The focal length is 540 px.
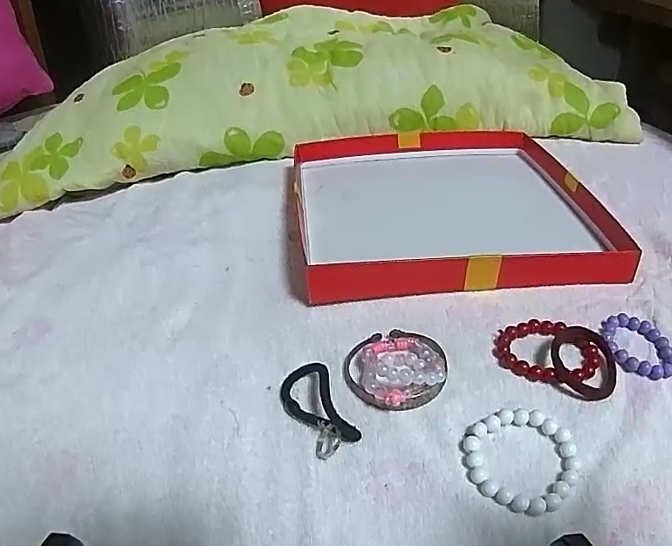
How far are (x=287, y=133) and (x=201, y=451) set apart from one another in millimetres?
437

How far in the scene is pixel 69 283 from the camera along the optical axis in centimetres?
45.0

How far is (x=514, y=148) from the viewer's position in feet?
1.984

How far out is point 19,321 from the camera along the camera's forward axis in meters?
0.412

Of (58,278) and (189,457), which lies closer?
(189,457)

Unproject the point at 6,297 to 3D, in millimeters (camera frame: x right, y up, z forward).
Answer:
(-316, -10, 447)

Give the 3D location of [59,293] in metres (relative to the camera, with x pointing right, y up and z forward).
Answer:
(-0.247, -0.010, 0.437)

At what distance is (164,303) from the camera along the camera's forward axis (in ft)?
1.350

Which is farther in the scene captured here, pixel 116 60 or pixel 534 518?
pixel 116 60

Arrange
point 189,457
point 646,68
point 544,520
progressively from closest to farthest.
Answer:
1. point 544,520
2. point 189,457
3. point 646,68

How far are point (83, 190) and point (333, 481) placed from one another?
550 millimetres

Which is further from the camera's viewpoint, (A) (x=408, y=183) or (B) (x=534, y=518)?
(A) (x=408, y=183)

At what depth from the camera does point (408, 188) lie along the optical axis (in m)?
0.528

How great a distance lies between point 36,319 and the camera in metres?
0.409

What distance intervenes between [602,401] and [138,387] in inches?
11.81

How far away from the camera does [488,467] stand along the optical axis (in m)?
0.268

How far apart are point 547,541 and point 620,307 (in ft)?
0.661

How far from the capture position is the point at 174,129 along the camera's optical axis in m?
0.620

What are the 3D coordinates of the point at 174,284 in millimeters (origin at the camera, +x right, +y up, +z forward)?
(-134, -7, 431)

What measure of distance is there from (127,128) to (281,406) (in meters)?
0.464

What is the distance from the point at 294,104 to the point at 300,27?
221 mm

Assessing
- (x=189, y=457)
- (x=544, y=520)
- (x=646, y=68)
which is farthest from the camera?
(x=646, y=68)

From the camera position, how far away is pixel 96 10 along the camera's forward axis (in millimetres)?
1058
